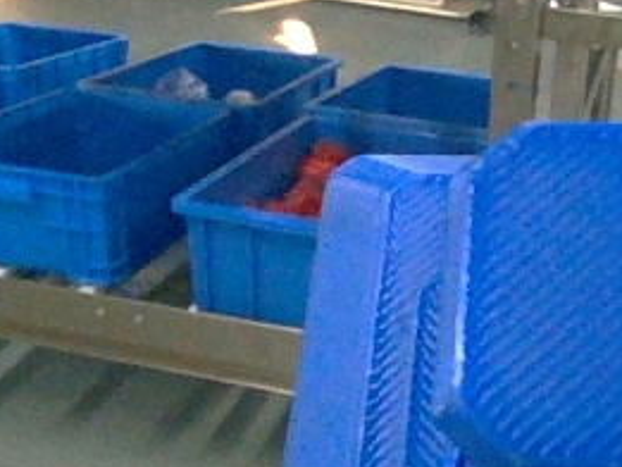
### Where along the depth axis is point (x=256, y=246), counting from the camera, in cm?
Around 130.9 cm

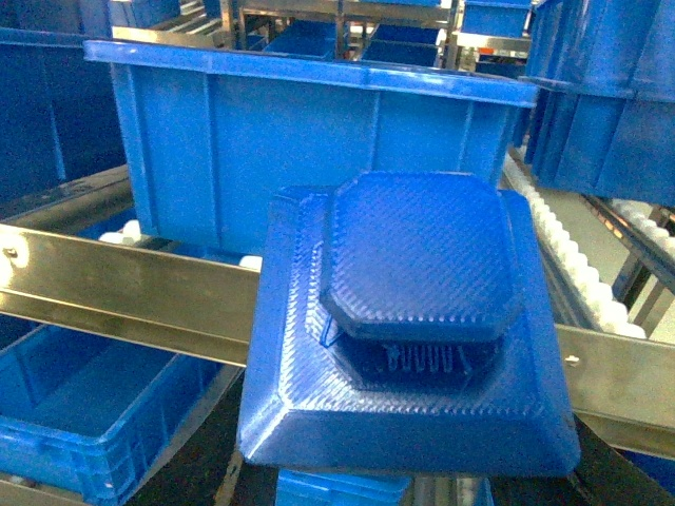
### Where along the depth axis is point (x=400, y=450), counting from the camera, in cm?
Around 6.2 cm

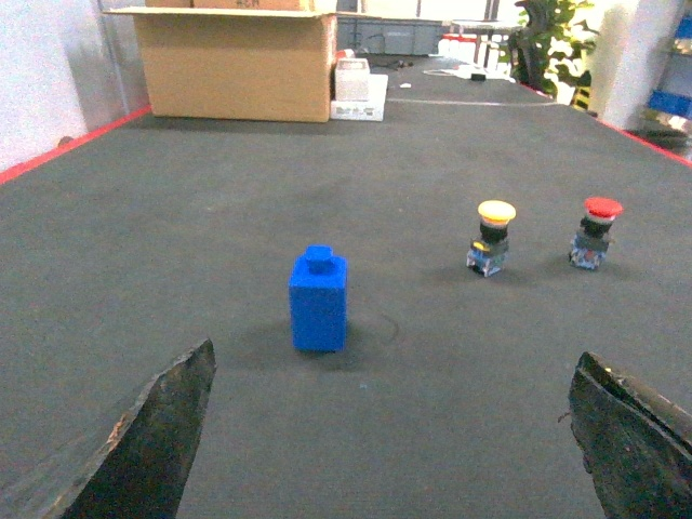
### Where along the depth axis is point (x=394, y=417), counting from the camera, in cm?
Around 33.8 cm

